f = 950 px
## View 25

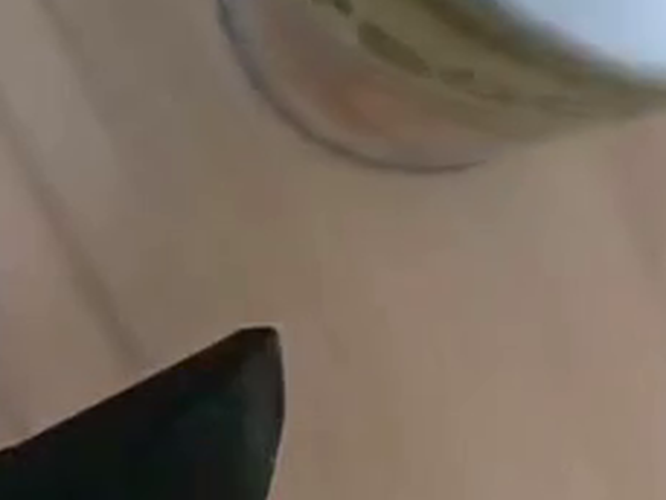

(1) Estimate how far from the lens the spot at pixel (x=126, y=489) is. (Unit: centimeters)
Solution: 7.9 centimetres
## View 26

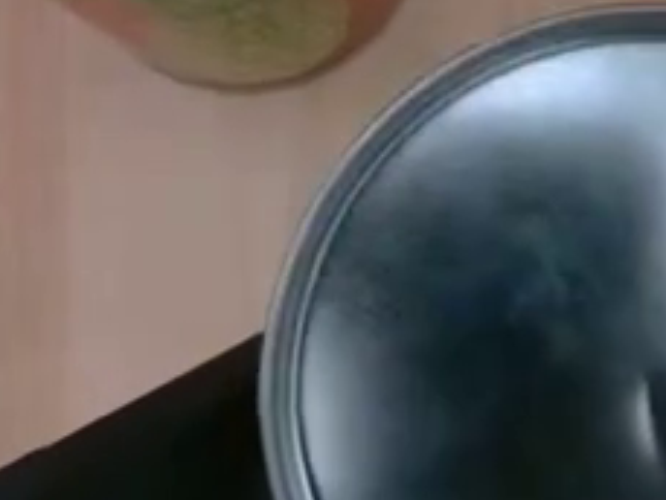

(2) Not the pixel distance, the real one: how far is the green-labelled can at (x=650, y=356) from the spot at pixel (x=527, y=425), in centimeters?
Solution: 1.2 centimetres
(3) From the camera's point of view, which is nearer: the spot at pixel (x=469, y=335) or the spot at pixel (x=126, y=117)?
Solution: The spot at pixel (x=469, y=335)
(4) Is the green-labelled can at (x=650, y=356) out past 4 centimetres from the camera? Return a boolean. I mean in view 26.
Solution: True
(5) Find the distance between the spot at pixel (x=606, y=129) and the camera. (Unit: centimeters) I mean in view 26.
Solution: 8.2 centimetres
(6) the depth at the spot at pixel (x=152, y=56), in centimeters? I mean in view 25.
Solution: 19.7 centimetres
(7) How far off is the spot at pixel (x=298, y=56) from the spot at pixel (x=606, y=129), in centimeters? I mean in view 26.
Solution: 9.4 centimetres
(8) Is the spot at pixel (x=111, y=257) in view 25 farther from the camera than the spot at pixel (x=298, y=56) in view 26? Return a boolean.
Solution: True
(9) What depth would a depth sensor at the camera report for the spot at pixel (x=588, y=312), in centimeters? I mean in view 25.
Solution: 17.6 centimetres
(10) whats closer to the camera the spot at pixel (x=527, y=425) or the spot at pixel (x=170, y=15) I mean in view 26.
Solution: The spot at pixel (x=527, y=425)
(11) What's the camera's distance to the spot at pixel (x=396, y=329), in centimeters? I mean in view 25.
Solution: 17.5 centimetres
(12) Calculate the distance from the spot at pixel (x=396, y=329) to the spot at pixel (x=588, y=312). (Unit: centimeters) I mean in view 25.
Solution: 3.7 centimetres
